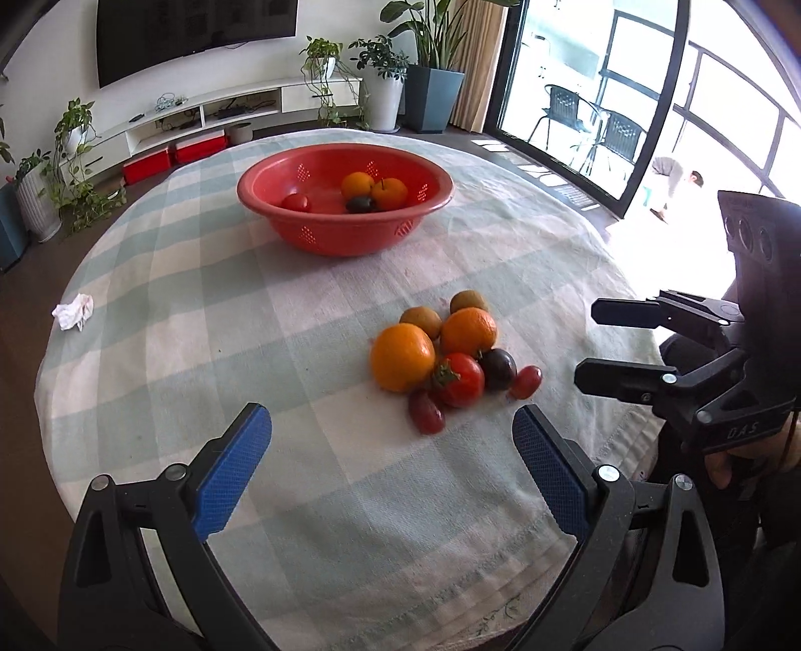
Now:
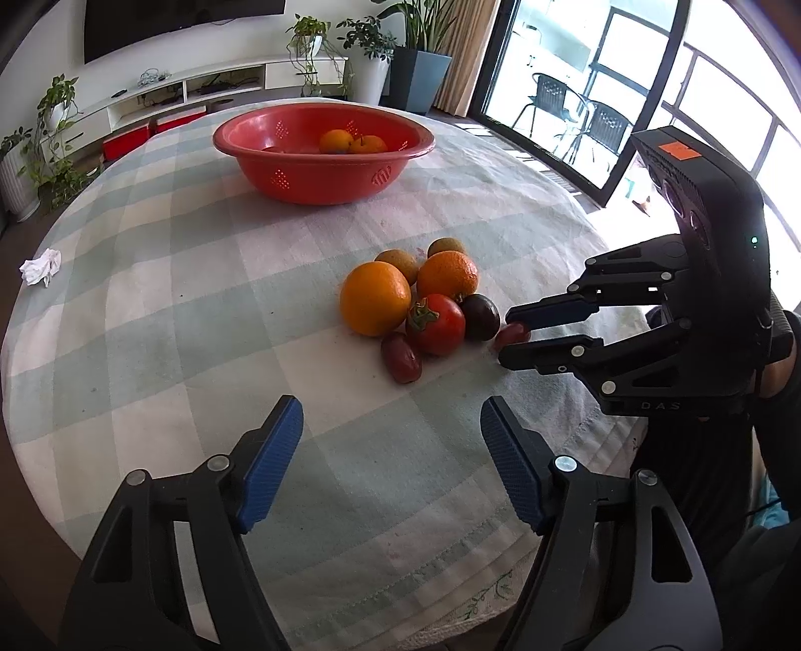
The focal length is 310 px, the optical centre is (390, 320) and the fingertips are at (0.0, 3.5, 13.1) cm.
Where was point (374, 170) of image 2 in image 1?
[396, 224]
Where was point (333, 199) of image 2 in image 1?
[358, 251]
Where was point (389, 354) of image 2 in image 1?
[416, 409]
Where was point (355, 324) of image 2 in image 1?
[384, 382]
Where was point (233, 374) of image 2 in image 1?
[274, 428]
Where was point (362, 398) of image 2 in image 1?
[391, 448]
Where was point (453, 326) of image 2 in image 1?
[473, 383]
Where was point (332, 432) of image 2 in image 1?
[365, 480]
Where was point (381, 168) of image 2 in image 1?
[403, 222]
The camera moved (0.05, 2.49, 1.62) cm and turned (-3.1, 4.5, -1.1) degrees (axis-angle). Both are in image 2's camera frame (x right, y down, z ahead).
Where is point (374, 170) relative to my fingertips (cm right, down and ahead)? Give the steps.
Same point in image 1: (396, 224)
Lens distortion: too large to triangulate
Depth by eye ≈ 20.9 cm
Right of the camera ≈ -1.2 cm
Down from the camera ≈ -11.0 cm
From the fingertips = (right, down, depth) − fingertips = (-1.2, -11.0, 20.9) − (0.0, 3.5, 13.1) = (-1.2, -14.5, 7.8) cm
Would closing now pinch that exact spot? no
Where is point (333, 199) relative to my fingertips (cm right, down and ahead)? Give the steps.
Same point in image 1: (358, 251)
Lens distortion: too large to triangulate
Depth by eye ≈ 22.7 cm
Right of the camera ≈ -4.5 cm
Down from the camera ≈ -9.5 cm
From the fingertips = (right, down, depth) − fingertips = (-4.5, -9.5, 22.7) − (0.0, 3.5, 13.1) = (-4.5, -13.0, 9.6) cm
Would closing now pinch that exact spot? no
